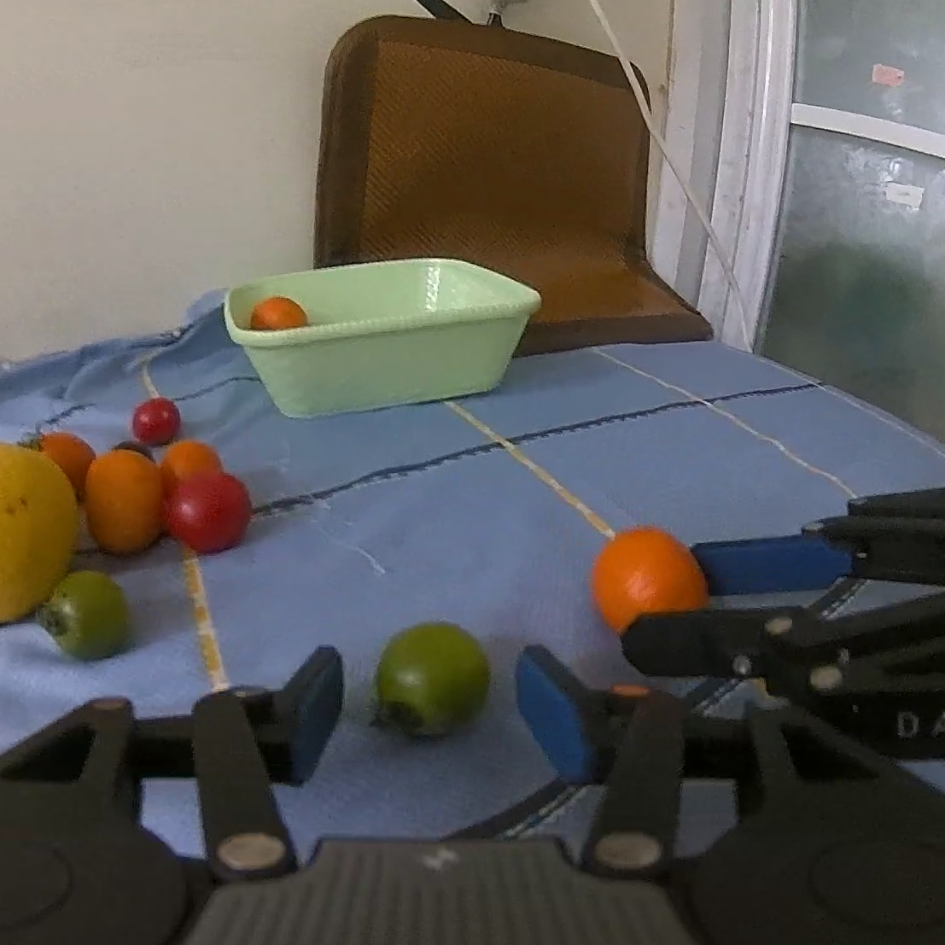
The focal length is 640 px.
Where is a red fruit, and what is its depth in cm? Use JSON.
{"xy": [207, 506], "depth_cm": 21.2}
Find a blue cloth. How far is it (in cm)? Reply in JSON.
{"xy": [397, 517], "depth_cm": 24.8}
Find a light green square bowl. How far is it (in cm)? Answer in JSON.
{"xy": [416, 329], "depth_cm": 31.2}
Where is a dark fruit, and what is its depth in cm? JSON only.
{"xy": [84, 614], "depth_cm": 16.4}
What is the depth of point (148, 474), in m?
0.214
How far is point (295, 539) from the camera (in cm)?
23.3
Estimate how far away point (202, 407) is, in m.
0.341
